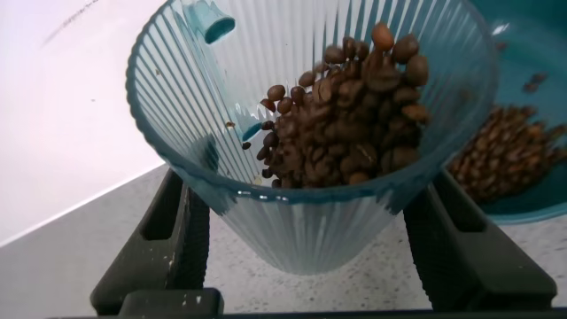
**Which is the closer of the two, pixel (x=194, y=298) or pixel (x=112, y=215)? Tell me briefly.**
Pixel (x=194, y=298) is the nearer one.

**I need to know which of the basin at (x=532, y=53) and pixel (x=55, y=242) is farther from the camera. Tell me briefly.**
Pixel (x=55, y=242), it's more distant.

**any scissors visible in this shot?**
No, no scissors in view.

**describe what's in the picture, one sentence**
A dark gripper holds a clear ribbed cup with brown coffee-bean-like pieces in it over a speckled grey surface, with a teal container of similar pieces at the right.

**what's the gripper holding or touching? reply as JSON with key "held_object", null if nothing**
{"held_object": "clear ribbed cup"}

